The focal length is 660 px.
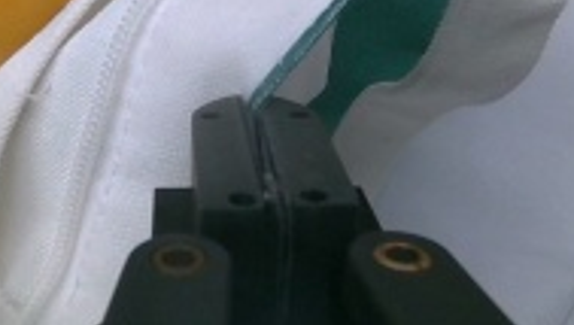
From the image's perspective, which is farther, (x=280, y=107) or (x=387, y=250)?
(x=280, y=107)

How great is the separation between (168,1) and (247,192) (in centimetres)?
4.0

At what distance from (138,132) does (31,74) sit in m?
0.020

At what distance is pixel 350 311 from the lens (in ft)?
0.237

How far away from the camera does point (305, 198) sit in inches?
3.18

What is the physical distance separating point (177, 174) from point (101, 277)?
2.1 cm

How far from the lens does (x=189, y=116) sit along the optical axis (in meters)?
0.103

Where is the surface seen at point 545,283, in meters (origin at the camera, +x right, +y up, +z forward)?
(0.090, -0.042, 0.252)

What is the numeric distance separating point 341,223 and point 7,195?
62mm

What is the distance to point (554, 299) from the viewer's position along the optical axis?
0.823ft

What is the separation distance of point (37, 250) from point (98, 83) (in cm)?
3.1

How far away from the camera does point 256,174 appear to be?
0.275ft

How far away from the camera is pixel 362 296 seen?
0.069 metres

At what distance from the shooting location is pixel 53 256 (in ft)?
0.350

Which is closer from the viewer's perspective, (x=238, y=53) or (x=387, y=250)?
(x=387, y=250)

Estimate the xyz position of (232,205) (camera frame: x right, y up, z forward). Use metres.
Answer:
(-0.007, -0.005, 0.078)

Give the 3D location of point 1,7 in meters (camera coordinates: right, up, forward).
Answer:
(-0.075, 0.041, 0.162)

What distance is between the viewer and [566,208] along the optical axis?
26.1 centimetres

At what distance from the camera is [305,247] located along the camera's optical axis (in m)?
0.078
